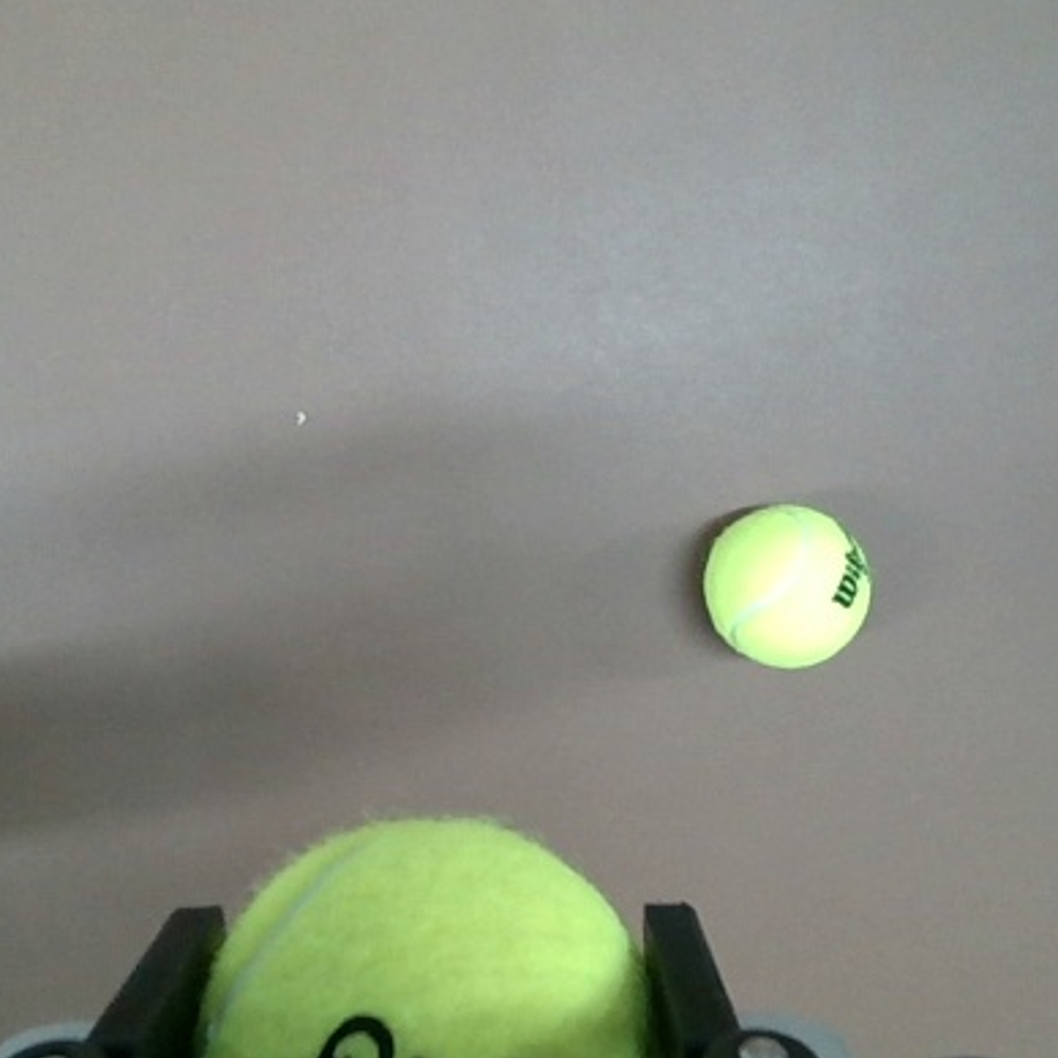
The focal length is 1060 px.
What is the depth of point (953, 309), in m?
0.46
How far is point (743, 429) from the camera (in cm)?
46.6
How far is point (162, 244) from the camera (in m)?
0.45
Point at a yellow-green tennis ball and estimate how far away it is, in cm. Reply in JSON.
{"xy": [783, 579], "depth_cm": 41.8}
